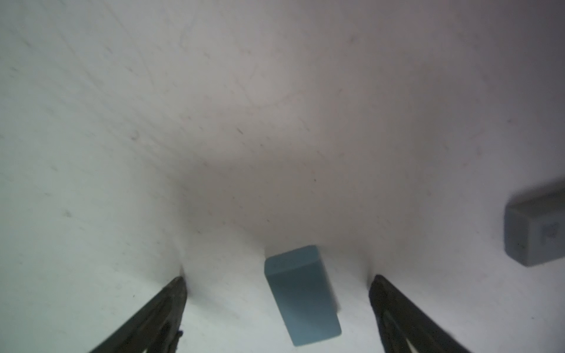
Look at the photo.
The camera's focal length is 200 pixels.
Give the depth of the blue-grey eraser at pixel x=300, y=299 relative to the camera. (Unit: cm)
approx. 9.0 cm
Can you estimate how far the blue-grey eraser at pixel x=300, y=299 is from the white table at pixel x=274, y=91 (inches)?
approx. 3.3 in
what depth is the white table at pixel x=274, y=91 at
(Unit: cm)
approx. 6.9 cm
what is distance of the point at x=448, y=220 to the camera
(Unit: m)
approx. 0.087 m
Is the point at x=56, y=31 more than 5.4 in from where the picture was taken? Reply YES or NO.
NO
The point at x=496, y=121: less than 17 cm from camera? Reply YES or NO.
YES
